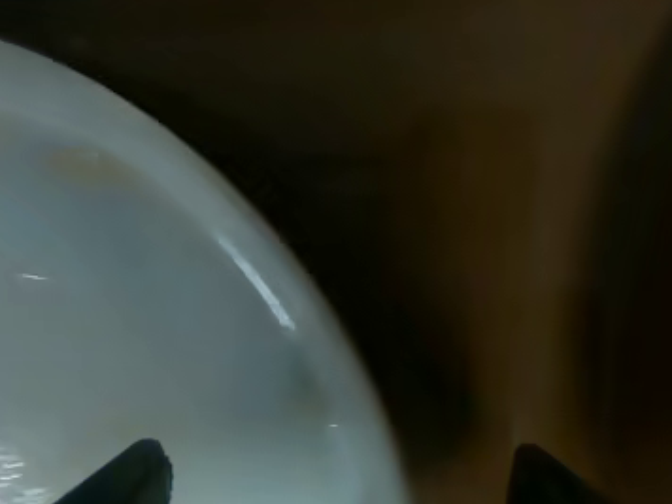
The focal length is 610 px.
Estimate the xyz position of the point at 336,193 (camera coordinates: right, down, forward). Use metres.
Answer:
(0.000, -0.010, 0.110)

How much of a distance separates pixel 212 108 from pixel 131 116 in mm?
14

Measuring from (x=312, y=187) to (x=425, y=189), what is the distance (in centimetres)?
2.0

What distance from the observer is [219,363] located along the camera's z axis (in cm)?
11.3

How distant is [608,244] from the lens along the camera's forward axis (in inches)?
4.08

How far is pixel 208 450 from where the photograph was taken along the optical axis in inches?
4.58

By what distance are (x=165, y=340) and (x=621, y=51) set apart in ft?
0.308

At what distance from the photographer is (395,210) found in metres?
0.109

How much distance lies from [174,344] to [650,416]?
3.37 inches

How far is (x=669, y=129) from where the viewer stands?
0.327ft

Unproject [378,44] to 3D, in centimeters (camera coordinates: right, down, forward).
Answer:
(0.7, -3.6, 10.5)

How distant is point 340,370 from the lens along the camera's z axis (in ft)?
0.364

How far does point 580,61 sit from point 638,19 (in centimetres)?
1.1

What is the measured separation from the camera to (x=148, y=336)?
4.48 inches

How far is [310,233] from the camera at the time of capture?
0.365ft

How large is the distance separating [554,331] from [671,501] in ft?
0.122

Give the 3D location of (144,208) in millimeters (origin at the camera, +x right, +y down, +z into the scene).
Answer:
(-34, -8, 109)

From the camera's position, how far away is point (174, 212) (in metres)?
0.109
